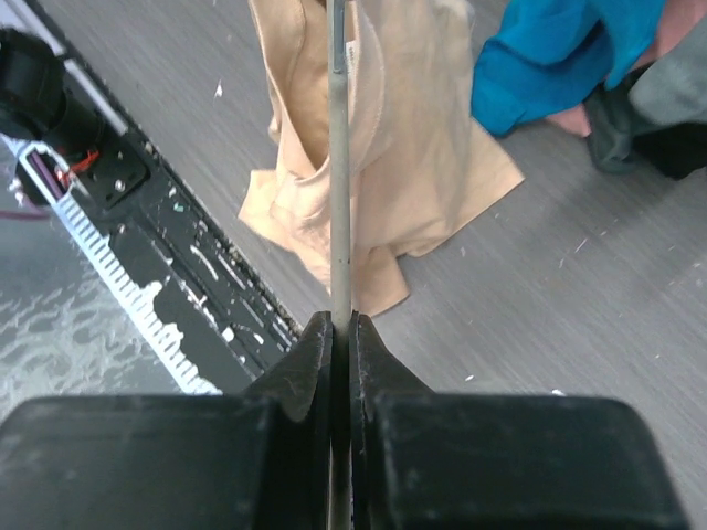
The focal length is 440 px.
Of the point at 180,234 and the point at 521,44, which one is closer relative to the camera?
the point at 521,44

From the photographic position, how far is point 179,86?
515mm

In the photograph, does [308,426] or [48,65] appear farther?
[48,65]

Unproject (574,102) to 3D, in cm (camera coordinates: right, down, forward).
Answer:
(20.9, -15.4, 39.5)

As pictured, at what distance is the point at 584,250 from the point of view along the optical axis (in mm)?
425

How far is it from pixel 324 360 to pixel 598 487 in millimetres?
75

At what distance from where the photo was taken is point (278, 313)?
455 mm

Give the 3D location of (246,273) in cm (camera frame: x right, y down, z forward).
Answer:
(-10.8, 0.4, 46.8)

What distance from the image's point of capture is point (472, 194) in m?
0.444

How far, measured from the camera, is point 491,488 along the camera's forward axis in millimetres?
30

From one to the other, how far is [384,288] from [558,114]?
9.57 inches

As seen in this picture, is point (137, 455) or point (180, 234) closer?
point (137, 455)

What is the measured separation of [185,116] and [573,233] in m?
0.448

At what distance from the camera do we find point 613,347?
0.408m

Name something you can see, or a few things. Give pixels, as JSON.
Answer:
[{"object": "t-shirt", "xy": [425, 156]}, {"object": "hanger bar", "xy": [340, 166]}]

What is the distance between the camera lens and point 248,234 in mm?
474

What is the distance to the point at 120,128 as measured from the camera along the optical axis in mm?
516

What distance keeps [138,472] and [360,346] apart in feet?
0.265
